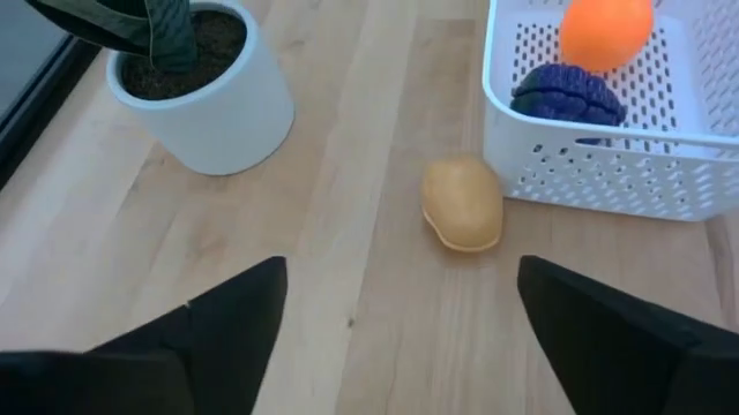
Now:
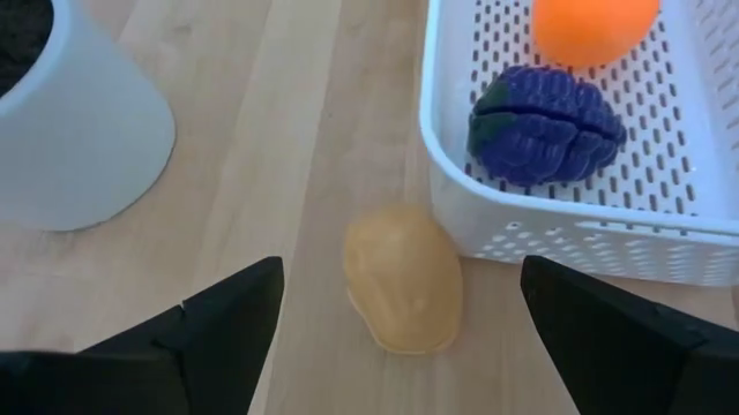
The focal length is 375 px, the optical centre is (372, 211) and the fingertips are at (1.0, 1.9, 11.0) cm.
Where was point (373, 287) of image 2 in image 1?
[441, 204]
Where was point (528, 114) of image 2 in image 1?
[552, 92]
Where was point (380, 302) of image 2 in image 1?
[446, 211]
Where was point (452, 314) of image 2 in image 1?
[495, 225]
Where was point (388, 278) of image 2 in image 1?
[452, 195]
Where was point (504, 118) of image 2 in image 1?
[535, 95]
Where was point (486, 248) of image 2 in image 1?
[521, 182]
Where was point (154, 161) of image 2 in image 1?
[280, 131]
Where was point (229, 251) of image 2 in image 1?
[335, 188]
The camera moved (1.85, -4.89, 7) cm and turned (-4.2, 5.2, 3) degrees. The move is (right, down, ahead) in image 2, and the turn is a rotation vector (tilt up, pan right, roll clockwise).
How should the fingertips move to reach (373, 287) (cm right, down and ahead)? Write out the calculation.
Same point in image 1: (441, 204)
Lens distortion: small
Without the rotation = (441, 204) rotated by (4.2, -5.2, -3) degrees = (405, 174)
Disparity in y = 174 − 287 = -113 px
Pixels from centre = 174 − 211 = -37 px
Depth = (focal length × move down − pixels from centre × move ahead) / disparity = (375 × (-4.89) − (-37) × 7) / (-113) = (-1833.75 − (-259)) / (-113) = -1574.75 / (-113) = 13.9 cm
Right of the camera = (x − centre x) × depth / focal length = (373 − 372) × 13.9 / 375 = 0.0 cm
Down from the camera = (y − centre y) × depth / focal length = (287 − 211) × 13.9 / 375 = 2.8 cm
From the fingertips = (right, down, depth) − fingertips = (0.0, 2.8, 13.9) − (1.0, 1.9, 11.0) = (-1.0, 0.9, 2.9) cm
Between the fingers? no
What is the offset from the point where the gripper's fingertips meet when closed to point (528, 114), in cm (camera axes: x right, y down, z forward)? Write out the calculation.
Same point in image 1: (552, 92)
Lens distortion: small
Without the rotation = (552, 92) rotated by (4.2, -5.2, -3) degrees = (509, 58)
Disparity in y = 58 − 114 = -56 px
Pixels from centre = 58 − 211 = -153 px
Depth = (focal length × move down − pixels from centre × move ahead) / disparity = (375 × (-4.89) − (-153) × 7) / (-56) = (-1833.75 − (-1071)) / (-56) = -762.75 / (-56) = 13.6 cm
Right of the camera = (x − centre x) × depth / focal length = (528 − 372) × 13.6 / 375 = 5.7 cm
Down from the camera = (y − centre y) × depth / focal length = (114 − 211) × 13.6 / 375 = -3.5 cm
From the fingertips = (right, down, depth) − fingertips = (5.7, -3.5, 13.6) − (1.0, 1.9, 11.0) = (4.7, -5.4, 2.6) cm
Between the fingers? no
